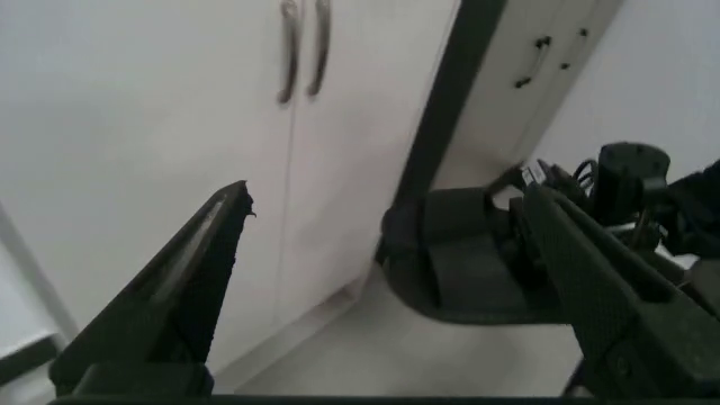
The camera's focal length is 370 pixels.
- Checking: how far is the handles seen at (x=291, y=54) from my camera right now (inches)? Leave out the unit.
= 10.9
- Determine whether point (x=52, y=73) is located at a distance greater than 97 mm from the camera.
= yes
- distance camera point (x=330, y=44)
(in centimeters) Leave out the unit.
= 30.3
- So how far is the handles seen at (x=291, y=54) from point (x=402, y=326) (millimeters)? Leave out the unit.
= 722
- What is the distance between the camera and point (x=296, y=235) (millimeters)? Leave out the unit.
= 406
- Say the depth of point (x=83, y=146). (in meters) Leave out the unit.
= 0.199
